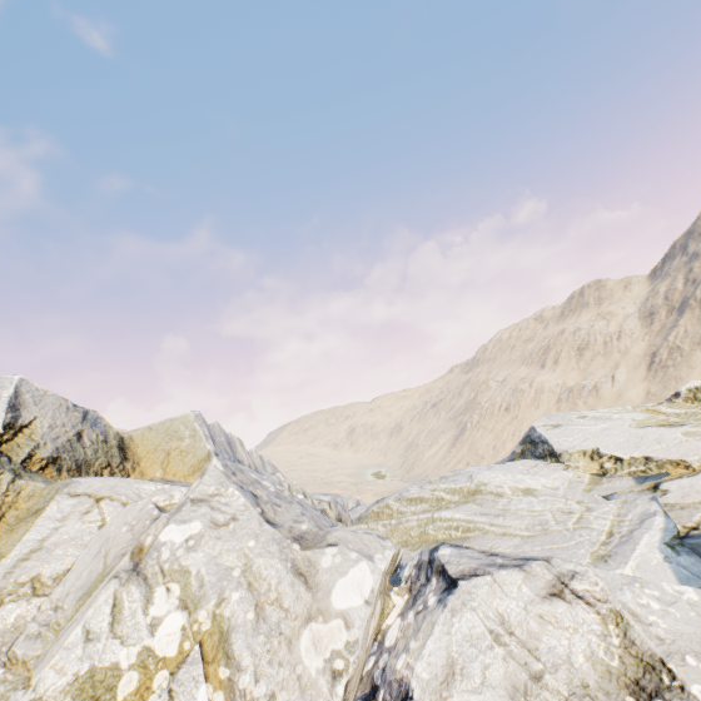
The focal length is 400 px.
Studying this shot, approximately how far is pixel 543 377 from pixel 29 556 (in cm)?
8056

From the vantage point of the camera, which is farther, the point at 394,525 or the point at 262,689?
the point at 394,525

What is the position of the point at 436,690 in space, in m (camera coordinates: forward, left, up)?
(4.58, -1.04, -4.12)

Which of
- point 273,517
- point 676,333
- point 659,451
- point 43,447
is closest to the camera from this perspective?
point 273,517

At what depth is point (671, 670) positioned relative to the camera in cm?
420

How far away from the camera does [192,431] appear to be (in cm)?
1733

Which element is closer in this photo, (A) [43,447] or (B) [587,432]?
(A) [43,447]

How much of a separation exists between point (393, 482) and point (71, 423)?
60386 millimetres

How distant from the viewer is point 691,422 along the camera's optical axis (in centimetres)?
1274

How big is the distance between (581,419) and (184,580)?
14727mm

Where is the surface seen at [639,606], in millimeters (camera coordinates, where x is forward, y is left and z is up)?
(4882, -3781, -3367)

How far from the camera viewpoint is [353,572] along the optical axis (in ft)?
19.4

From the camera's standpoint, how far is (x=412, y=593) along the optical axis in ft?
22.3

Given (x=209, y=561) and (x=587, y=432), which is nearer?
(x=209, y=561)

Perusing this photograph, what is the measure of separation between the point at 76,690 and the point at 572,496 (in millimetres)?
11944

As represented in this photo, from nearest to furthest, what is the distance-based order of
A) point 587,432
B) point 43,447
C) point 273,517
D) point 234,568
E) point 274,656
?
point 274,656, point 234,568, point 273,517, point 43,447, point 587,432

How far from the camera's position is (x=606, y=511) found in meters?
10.0

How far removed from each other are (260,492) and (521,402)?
71.9m

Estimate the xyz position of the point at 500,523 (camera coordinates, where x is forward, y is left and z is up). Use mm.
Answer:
(11297, -4413, -5140)

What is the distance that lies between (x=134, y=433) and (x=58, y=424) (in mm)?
3551

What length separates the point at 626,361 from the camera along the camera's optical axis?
61739 millimetres

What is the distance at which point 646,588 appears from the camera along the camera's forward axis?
16.8ft

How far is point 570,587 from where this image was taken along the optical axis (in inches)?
209
